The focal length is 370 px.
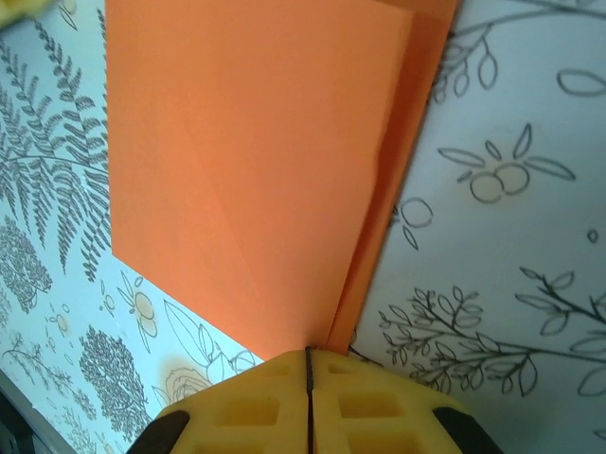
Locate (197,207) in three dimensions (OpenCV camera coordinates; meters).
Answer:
(-0.030, -0.005, 0.101)

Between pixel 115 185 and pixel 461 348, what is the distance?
0.369 feet

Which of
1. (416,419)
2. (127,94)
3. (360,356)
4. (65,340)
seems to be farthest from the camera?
(65,340)

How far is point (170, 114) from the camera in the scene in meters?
0.097

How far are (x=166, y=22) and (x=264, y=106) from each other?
36mm

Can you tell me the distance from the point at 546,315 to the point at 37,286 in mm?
217

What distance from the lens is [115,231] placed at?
0.129 meters

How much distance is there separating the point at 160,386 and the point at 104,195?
0.075 meters

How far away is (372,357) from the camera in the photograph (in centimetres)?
8.3

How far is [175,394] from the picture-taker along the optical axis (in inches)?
5.38

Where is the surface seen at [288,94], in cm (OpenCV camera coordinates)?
(-0.4, -2.7, 7.5)

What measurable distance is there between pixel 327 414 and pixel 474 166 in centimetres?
4.8

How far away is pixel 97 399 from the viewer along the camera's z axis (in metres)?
0.182

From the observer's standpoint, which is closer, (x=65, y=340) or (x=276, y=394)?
(x=276, y=394)

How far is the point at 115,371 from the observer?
161 millimetres

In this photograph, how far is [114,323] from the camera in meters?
0.149

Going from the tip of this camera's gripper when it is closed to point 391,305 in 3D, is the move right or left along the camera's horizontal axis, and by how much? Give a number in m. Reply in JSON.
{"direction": "right", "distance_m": 0.017}

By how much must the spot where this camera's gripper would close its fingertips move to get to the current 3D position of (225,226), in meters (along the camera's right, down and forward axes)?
(-0.022, -0.036, 0.003)

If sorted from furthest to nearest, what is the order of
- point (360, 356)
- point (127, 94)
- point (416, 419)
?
1. point (127, 94)
2. point (360, 356)
3. point (416, 419)

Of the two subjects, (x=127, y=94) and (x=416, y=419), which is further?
(x=127, y=94)

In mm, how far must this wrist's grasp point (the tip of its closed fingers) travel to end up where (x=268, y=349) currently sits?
13

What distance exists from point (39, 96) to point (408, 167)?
140 mm

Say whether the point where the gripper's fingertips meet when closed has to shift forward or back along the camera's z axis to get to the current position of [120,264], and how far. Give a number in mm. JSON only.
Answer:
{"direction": "forward", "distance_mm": 41}

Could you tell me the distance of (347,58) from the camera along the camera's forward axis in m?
0.066

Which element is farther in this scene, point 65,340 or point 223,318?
point 65,340

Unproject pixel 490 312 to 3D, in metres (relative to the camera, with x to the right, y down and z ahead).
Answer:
(0.033, 0.015, 0.066)

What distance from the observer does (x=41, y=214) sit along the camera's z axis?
16.1 centimetres
